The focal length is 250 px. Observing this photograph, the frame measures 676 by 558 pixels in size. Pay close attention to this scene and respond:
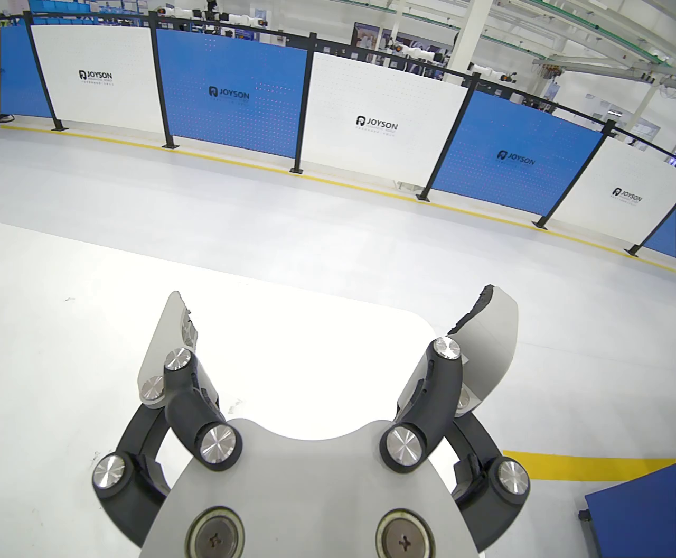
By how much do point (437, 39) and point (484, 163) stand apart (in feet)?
8.910

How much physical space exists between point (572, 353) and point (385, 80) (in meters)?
2.444

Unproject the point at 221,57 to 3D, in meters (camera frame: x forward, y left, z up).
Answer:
(2.094, 0.829, 1.919)

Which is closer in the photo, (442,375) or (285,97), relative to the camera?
(442,375)

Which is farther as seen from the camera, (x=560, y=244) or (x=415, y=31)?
(x=415, y=31)

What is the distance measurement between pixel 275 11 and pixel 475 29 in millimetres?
3262

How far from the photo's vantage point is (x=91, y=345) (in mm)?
351

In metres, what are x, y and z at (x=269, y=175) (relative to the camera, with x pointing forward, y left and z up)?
(2.383, 0.475, 0.960)

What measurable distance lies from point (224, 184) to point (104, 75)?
5.612 ft

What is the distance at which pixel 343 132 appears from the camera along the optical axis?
7.741ft

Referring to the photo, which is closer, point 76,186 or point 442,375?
point 442,375

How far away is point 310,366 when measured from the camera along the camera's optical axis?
0.372 metres

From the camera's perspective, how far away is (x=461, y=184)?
8.514 ft

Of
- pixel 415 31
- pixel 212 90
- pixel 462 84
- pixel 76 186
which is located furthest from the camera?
pixel 415 31

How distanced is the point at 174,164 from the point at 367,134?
1.811 metres

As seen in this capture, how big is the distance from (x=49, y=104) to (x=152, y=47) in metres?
1.434

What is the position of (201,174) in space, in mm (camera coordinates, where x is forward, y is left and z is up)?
(2221, 1030, 908)

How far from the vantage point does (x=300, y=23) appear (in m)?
3.656

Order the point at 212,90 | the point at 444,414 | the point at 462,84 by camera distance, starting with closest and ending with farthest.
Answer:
the point at 444,414
the point at 462,84
the point at 212,90

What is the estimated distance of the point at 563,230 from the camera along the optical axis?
8.786 feet

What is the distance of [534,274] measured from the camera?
1929 mm

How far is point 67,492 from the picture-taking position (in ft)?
0.770

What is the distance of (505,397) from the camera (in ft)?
3.796
